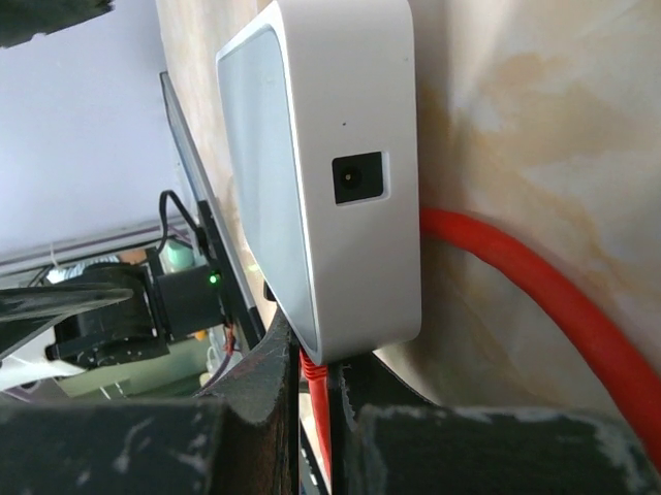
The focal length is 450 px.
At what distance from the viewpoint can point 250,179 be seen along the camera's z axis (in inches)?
4.98

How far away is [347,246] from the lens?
0.267 feet

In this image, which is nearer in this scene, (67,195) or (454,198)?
(454,198)

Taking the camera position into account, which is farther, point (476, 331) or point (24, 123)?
point (24, 123)

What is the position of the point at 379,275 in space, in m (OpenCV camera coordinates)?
(0.009, 0.005, 0.086)

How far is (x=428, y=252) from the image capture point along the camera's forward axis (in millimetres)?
102

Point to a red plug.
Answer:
[314, 377]

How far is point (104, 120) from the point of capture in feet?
1.94

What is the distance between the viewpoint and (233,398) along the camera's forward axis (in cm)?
7.4

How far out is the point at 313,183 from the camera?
7.6 cm

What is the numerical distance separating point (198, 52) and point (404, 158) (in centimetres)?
26.6

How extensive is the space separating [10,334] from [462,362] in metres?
0.15

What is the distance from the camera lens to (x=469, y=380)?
0.10m

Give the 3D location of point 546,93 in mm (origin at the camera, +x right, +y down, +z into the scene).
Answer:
(31, -22, 63)

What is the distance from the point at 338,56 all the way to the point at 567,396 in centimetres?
6.8

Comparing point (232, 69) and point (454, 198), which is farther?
point (232, 69)

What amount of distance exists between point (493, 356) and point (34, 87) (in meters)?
0.61

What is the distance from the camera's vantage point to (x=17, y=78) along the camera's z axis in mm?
509
